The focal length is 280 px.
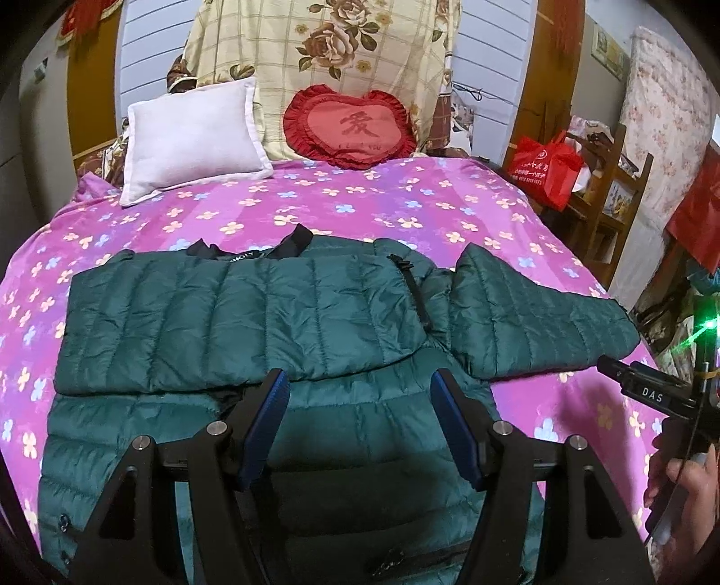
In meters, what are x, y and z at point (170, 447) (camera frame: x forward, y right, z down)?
(0.064, -0.061, 0.046)

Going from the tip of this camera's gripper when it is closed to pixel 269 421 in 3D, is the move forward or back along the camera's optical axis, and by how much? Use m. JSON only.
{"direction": "back", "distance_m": 0.041}

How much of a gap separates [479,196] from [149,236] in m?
0.77

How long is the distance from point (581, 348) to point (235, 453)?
1.271 feet

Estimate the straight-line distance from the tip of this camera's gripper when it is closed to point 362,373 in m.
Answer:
0.10

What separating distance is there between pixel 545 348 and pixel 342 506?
24.9 centimetres

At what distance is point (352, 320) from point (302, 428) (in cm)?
10.5

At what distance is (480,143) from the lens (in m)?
1.01

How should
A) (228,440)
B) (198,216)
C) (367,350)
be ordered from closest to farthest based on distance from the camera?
(228,440) → (367,350) → (198,216)

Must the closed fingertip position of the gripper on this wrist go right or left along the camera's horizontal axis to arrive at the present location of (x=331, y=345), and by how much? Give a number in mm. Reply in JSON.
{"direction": "left", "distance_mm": 23}

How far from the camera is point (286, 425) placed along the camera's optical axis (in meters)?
0.18

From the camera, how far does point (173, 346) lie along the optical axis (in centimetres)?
18.6

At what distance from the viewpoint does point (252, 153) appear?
0.62 metres

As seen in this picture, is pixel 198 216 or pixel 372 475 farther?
pixel 198 216

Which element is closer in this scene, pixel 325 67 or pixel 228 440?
pixel 228 440

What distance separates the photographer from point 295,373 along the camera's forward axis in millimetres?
206

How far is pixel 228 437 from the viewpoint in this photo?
0.07 meters

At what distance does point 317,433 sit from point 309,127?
89.6 cm

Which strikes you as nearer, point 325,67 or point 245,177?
point 245,177

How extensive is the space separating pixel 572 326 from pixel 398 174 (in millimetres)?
618

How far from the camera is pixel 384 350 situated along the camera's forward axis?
0.778 feet

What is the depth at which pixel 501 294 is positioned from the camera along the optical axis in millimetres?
277

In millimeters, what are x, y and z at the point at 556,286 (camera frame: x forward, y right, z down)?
(416, 362, -28)

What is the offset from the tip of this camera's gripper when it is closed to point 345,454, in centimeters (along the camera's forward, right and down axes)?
(4.4, -1.0, 7.3)

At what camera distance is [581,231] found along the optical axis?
0.85 meters

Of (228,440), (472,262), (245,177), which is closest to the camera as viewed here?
(228,440)

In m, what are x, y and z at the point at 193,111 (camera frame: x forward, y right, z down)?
(0.521, -0.459, -0.524)
